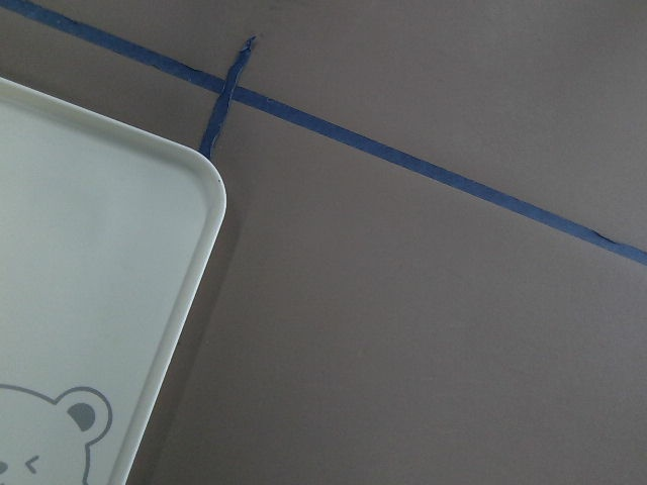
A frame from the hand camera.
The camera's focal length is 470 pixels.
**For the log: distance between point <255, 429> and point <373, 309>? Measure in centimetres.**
10.9 cm

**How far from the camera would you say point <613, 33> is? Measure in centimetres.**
37.0 cm

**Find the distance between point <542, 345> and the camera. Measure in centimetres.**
34.4 cm

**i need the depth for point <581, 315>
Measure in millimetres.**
351 mm

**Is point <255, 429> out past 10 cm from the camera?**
yes

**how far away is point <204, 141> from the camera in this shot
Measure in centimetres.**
30.3 cm

